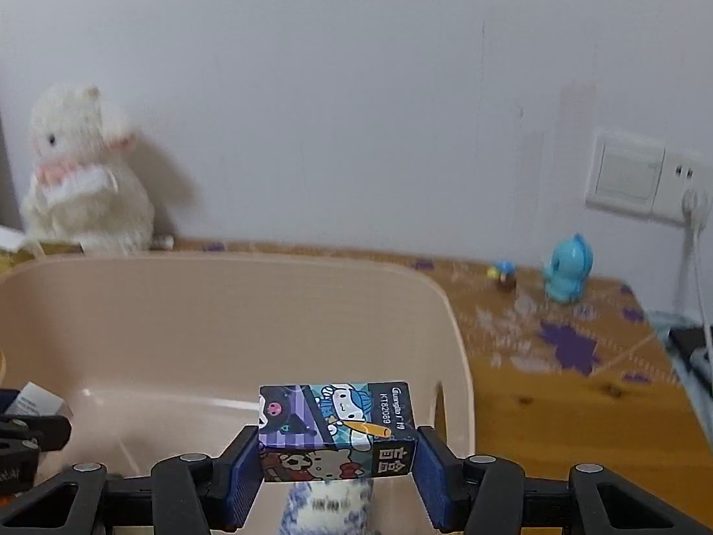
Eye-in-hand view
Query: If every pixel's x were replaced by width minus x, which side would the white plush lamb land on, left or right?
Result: right
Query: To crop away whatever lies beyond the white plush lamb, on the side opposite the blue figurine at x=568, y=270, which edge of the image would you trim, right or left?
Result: left
